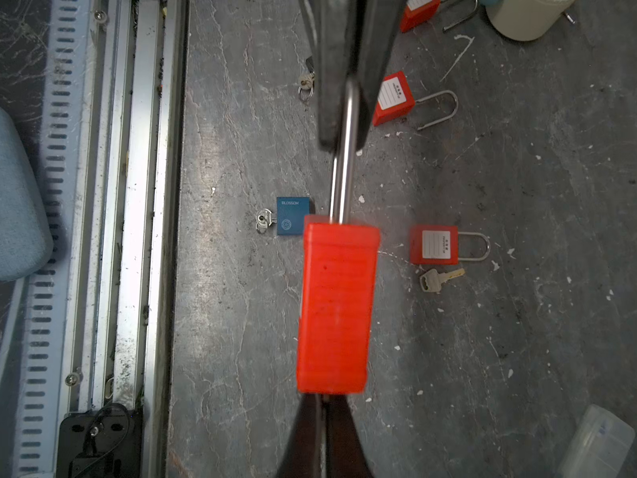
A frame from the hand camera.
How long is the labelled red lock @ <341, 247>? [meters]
0.045 m

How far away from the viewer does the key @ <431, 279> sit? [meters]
0.297 m

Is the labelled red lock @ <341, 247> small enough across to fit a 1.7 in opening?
yep

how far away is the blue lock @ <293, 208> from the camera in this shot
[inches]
11.0 in

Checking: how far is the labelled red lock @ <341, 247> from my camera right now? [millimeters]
70 mm

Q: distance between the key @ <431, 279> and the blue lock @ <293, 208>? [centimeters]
16.8 cm

